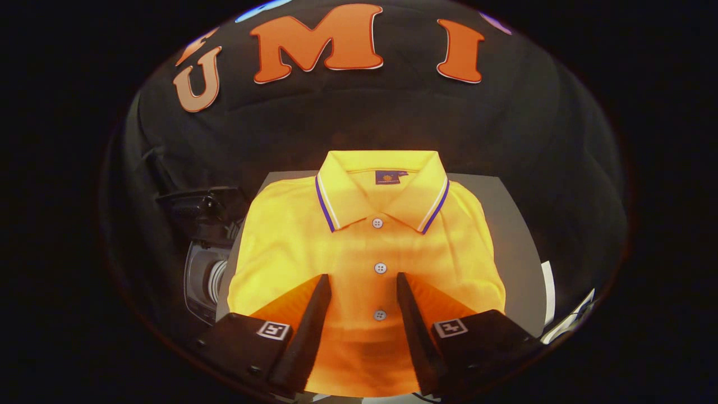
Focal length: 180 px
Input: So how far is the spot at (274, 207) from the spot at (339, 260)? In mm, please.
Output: 114 mm
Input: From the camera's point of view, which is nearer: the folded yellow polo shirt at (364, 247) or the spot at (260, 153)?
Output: the folded yellow polo shirt at (364, 247)
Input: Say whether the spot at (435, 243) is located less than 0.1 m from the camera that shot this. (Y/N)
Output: N
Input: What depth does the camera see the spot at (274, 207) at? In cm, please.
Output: 20.7 cm
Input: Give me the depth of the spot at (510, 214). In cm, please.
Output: 22.2 cm
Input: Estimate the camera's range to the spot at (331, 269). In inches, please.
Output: 6.0 in
